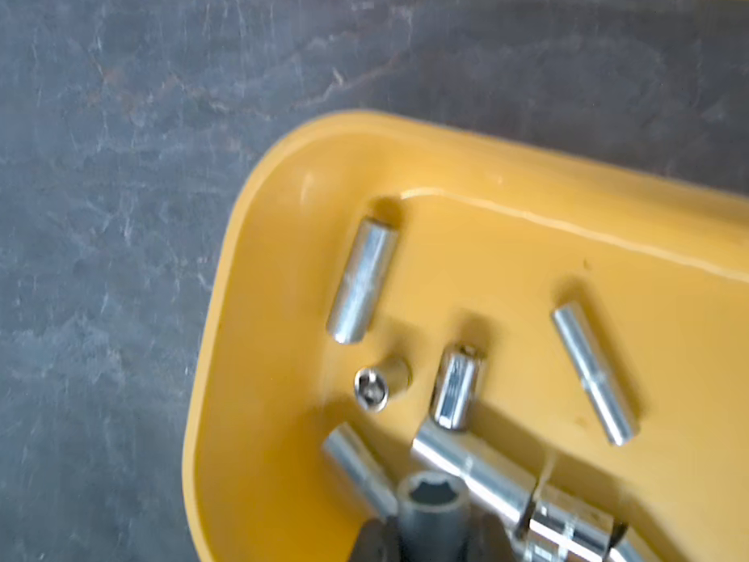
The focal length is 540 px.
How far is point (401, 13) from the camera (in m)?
0.230
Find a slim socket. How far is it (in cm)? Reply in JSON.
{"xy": [458, 376], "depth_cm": 20.0}
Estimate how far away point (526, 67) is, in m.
0.209
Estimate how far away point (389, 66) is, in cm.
23.3
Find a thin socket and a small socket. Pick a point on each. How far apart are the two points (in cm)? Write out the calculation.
Thin socket: pixel (593, 369), depth ≈ 18.7 cm
Small socket: pixel (383, 380), depth ≈ 21.0 cm
Difference in the image plane ≈ 7.5 cm
Depth difference = 21.0 − 18.7 = 2.3 cm
Straight-line distance = √(difference in the image plane² + depth difference²) = √(7.5² + 2.3²) = 7.8 cm
